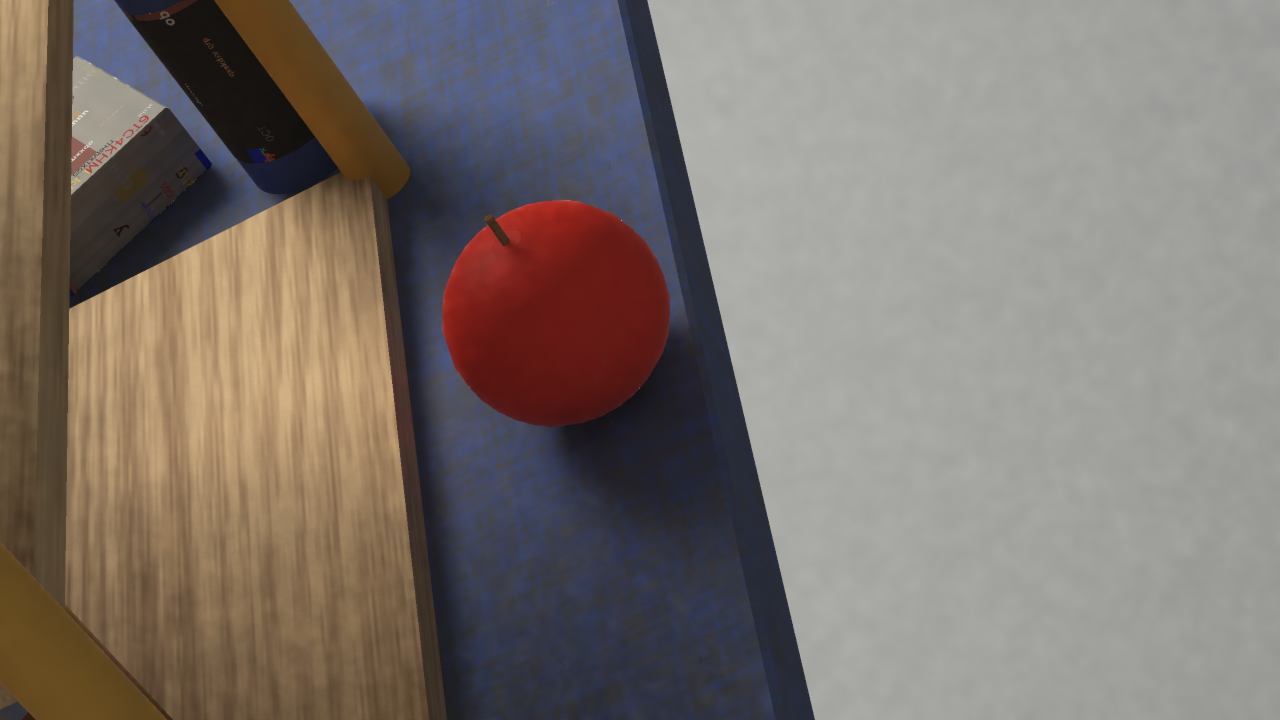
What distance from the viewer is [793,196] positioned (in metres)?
2.428

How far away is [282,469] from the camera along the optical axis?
92.4cm

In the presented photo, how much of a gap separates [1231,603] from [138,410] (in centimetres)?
111.3

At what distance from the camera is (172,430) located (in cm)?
96.3

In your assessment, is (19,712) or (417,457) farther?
(417,457)

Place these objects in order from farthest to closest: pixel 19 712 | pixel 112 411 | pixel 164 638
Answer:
1. pixel 112 411
2. pixel 164 638
3. pixel 19 712

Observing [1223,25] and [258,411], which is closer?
[258,411]

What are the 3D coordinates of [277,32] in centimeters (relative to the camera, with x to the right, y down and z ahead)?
(-11.2, -10.1, 96.9)

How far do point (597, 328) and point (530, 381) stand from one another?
0.078 ft

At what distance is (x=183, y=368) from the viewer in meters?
0.983

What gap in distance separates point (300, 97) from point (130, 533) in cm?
15.0

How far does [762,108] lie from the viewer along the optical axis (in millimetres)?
2523

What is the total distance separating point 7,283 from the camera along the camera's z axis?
713 mm

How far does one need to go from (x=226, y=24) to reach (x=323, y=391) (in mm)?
135

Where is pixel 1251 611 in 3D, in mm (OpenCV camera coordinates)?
(378, 156, 1939)

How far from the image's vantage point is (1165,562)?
1.999 m

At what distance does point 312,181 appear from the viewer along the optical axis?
1040 mm

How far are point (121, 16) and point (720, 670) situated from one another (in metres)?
0.483

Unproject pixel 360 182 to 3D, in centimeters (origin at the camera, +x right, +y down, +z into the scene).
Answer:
(-9.0, -5.7, 100.7)

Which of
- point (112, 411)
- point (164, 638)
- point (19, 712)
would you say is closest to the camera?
point (19, 712)

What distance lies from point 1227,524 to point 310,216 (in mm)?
1109

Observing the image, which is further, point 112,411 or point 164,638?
point 112,411

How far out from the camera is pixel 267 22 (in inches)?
38.04
